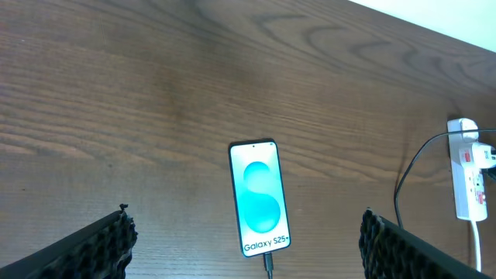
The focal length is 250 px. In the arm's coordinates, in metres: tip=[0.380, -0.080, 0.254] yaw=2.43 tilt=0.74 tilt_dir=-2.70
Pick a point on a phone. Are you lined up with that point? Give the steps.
Phone: at (253, 154)
Spot straight below the gripper: (181, 201)
Gap right in the image ≈ 0.098 m
Gap up in the image ≈ 0.067 m
Image right, in the arm's axes = (cos(yaw), sin(yaw)) = (cos(2.43), sin(2.43)) = (-0.757, 0.653)
Image up, in the arm's axes = (-sin(yaw), cos(yaw)) = (-0.653, -0.757)
Move = gap right · image right + gap up · image up = 0.098 · (-0.757, 0.653) + 0.067 · (-0.653, -0.757) = (-0.118, 0.013) m
Goal = tip + move = (0.380, -0.080) + (-0.118, 0.013) = (0.262, -0.067) m
Distance to move = √((-0.118)² + 0.013²) = 0.119 m
Lined up (within 0.02 m)? 0.119 ≥ 0.02, so no
